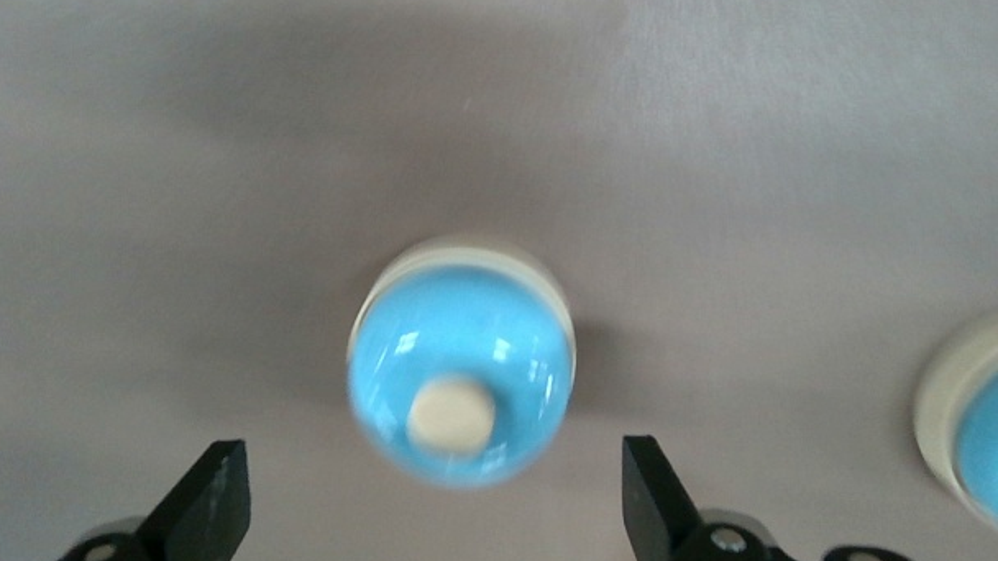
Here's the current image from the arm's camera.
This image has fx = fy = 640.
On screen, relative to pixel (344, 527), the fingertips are higher.
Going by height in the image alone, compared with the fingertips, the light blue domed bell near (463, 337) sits higher.
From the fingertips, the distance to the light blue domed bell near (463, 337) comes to 0.04m.
